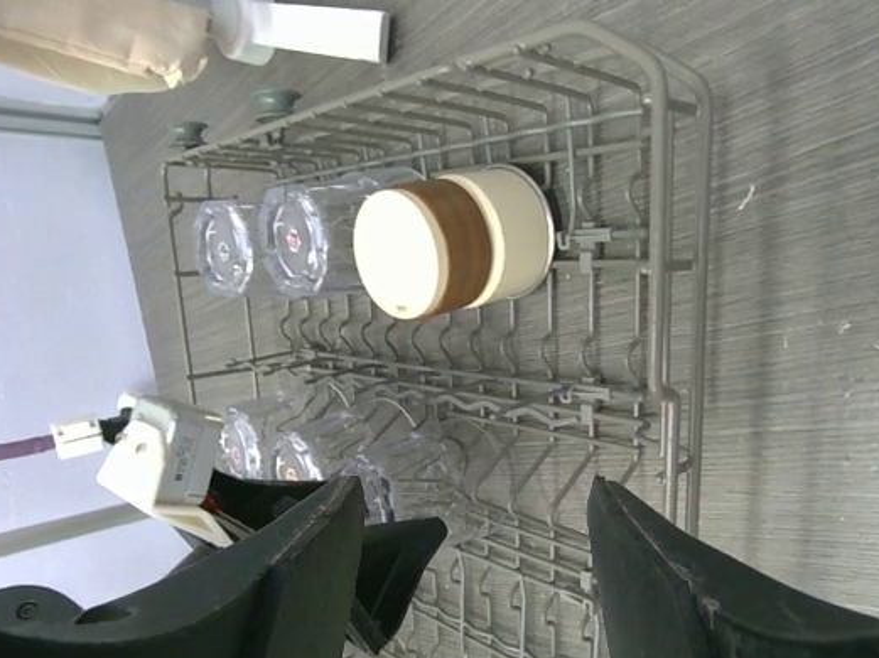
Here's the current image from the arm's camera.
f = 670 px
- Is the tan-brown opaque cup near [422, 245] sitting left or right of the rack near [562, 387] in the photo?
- left
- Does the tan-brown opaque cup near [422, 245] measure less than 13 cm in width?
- yes
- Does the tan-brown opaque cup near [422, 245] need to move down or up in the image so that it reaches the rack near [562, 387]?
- down
